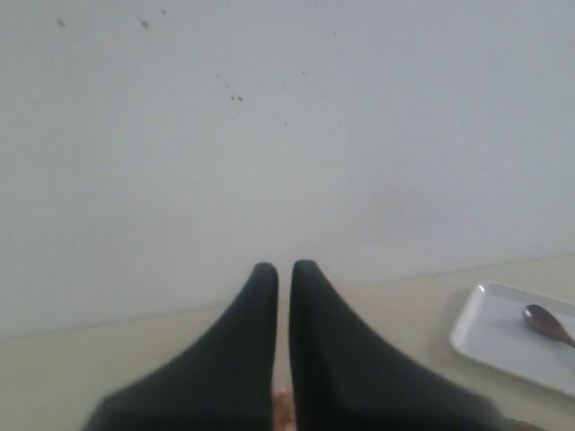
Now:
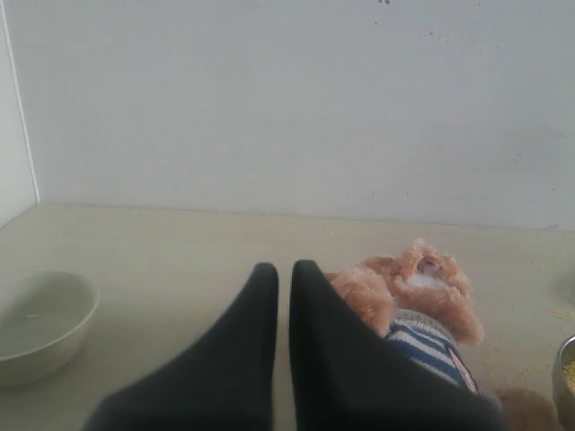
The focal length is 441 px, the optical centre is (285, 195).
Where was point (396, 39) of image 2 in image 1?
[258, 135]
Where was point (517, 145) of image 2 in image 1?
[382, 211]
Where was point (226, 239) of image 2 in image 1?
[115, 359]
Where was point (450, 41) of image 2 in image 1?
[307, 132]
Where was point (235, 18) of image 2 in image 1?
[89, 132]
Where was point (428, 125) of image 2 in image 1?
[301, 205]
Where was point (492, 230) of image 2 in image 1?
[374, 287]
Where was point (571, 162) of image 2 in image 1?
[428, 217]
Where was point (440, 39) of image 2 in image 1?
[298, 130]
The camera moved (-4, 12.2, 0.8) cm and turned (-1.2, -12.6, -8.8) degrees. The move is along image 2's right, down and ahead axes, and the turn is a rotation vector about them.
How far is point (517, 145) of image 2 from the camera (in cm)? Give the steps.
Same point in image 1: (382, 211)
Lens distortion: small
Corrected for the turn = (382, 211) rotated by (1.2, 12.6, 8.8) degrees = (487, 226)
Parallax in y = 226 - 145 = 81 px
Pixels from centre = 226 - 195 = 31 px
Depth = (focal length * move down - pixels from centre * move ahead) / parallax = (441 * 12.2 - 31 * 0.8) / 81 = (5380.2 - 24.8) / 81 = 5355.4 / 81 = 66.1 cm
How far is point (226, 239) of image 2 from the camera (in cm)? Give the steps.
Same point in image 1: (115, 359)
Lens distortion: small
Corrected for the turn = (115, 359) rotated by (1.2, 12.6, 8.8) degrees = (199, 320)
Parallax in y = 320 - 239 = 81 px
Pixels from centre = 320 - 195 = 125 px
Depth = (focal length * move down - pixels from centre * move ahead) / parallax = (441 * 12.2 - 125 * 0.8) / 81 = (5380.2 - 100) / 81 = 5280.2 / 81 = 65.2 cm
